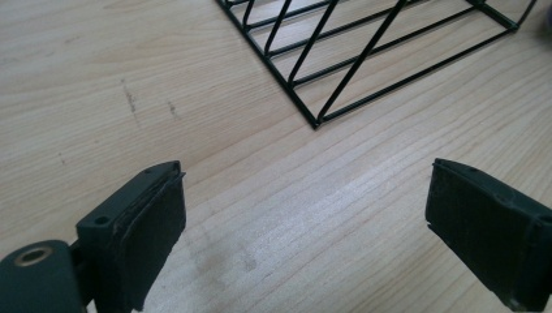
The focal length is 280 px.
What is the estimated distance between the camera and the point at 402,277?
0.432ft

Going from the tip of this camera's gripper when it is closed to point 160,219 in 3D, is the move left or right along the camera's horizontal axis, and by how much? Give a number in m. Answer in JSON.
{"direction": "left", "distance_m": 0.041}

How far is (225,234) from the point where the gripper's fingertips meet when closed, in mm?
53

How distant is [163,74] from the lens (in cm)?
18.5

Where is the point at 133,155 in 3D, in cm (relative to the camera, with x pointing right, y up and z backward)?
(-8.0, 0.0, -15.7)

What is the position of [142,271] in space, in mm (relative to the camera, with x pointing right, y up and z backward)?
(-33, -28, -69)

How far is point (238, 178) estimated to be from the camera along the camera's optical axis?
154mm

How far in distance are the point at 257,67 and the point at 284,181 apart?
86 mm

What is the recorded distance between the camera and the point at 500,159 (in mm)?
164

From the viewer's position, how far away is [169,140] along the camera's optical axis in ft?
0.535

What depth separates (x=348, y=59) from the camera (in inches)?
7.84

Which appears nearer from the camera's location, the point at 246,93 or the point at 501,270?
the point at 501,270

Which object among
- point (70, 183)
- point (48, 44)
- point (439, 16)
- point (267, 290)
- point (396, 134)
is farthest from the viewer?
point (439, 16)

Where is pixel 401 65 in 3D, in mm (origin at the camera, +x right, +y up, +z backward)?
(88, 64, -199)

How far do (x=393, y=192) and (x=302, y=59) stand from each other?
0.301 feet

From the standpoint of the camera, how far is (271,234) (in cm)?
14.0

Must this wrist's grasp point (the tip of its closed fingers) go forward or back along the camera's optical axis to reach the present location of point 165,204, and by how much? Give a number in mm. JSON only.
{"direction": "back", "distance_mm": 34}

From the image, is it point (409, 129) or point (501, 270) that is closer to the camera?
point (501, 270)

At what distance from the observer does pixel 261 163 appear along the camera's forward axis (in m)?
0.158

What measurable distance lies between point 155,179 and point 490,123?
0.648ft

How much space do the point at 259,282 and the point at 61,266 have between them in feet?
0.298

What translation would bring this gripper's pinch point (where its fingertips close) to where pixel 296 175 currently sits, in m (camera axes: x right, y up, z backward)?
(0.001, -0.003, -0.042)

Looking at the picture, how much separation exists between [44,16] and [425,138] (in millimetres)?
280

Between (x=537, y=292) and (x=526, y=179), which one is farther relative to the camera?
(x=526, y=179)

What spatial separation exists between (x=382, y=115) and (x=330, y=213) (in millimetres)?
74

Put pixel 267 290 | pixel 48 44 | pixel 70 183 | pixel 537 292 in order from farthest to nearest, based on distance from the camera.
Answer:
pixel 48 44
pixel 70 183
pixel 267 290
pixel 537 292

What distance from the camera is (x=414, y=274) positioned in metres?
0.132
